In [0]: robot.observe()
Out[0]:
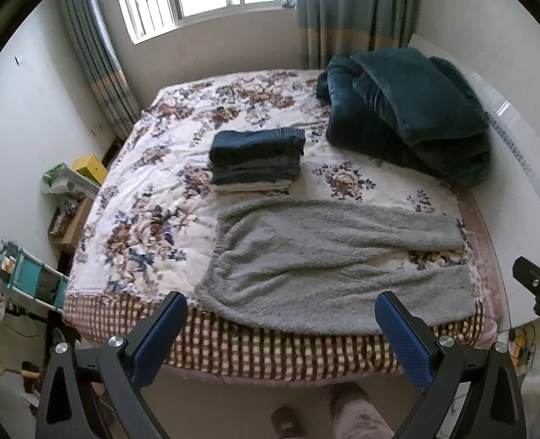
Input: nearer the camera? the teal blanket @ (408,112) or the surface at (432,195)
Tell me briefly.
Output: Pretty sure it's the teal blanket @ (408,112).
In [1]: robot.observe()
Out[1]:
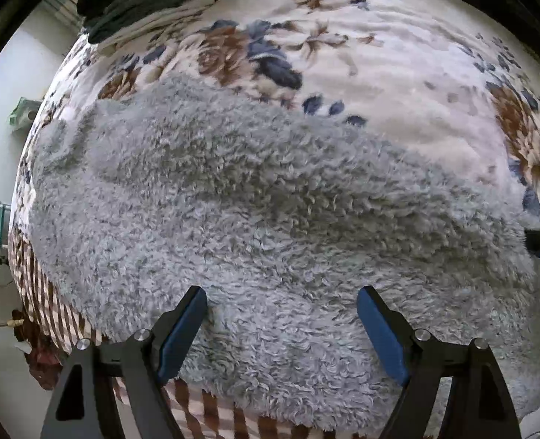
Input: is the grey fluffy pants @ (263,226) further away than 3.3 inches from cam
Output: Yes.
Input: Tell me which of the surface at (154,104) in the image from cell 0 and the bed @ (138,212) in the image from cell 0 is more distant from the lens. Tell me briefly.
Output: The farther one is the surface at (154,104) in the image from cell 0.
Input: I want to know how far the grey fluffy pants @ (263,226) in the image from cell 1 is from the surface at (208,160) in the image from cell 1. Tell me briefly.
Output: My estimate is 2.5 inches.
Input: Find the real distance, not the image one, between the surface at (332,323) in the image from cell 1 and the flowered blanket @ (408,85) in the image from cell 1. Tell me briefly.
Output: It comes to 9.2 inches.
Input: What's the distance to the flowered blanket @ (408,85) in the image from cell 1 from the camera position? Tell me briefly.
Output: It's about 6.8 inches away.
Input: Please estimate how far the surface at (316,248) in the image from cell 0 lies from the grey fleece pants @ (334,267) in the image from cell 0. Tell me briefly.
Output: Just about 3.1 inches.
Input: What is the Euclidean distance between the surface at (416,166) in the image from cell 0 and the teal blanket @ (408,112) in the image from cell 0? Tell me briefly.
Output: I get 9.8 inches.
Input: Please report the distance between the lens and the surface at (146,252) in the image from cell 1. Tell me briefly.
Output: Maybe 6.3 inches.
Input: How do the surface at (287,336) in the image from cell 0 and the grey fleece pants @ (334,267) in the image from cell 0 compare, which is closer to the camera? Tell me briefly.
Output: Looks like the surface at (287,336) in the image from cell 0.
